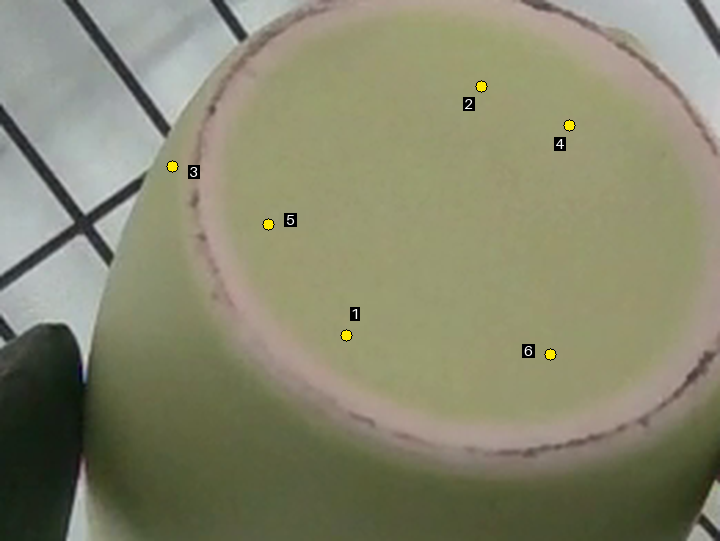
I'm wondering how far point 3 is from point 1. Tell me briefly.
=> Somewhere around 2.3 cm.
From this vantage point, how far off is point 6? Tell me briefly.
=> Maybe 10.1 cm.
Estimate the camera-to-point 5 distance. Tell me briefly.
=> It's about 10.2 cm away.
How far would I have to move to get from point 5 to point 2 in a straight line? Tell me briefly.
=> Somewhere around 2.5 cm.
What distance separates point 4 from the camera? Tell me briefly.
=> Point 4 sits about 11.1 cm away.
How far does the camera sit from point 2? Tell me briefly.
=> Roughly 11.1 cm from the viewpoint.
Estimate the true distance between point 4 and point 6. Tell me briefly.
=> Looks like 2.3 cm.
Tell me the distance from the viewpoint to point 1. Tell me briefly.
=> About 9.9 cm.
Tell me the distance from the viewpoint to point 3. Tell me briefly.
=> The depth is 10.6 cm.
